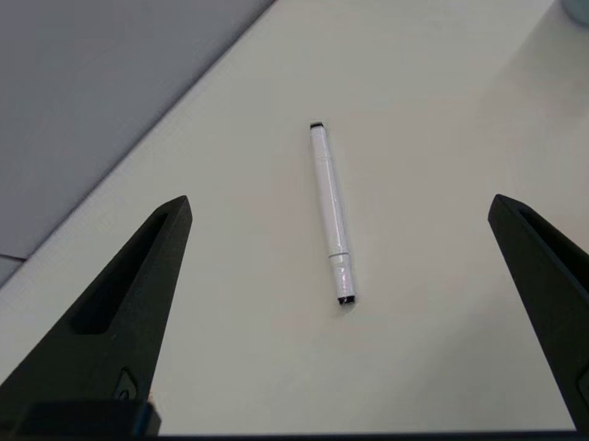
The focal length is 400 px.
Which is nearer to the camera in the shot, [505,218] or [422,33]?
[505,218]

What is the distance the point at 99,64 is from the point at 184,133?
95 mm

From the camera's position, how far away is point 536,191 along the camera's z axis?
0.286 meters

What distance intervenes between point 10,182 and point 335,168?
26.8cm

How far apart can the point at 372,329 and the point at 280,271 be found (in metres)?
0.087

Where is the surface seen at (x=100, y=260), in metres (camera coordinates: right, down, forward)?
(-0.181, 0.038, 0.379)

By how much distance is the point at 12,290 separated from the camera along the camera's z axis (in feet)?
1.296

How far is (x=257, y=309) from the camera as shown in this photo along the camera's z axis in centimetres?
32.1

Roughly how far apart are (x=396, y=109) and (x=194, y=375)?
0.279 meters

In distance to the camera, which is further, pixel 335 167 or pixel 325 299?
pixel 335 167

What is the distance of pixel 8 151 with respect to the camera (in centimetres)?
31.8

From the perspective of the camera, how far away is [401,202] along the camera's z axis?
1.030 ft

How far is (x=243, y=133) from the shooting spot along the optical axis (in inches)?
14.86

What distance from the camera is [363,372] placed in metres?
0.284

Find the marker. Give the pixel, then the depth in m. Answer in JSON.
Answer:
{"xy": [331, 211], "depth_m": 0.325}

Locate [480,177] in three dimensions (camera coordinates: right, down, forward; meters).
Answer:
(0.146, -0.033, 0.301)

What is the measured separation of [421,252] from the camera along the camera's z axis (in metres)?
0.298

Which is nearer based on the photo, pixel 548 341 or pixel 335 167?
pixel 548 341
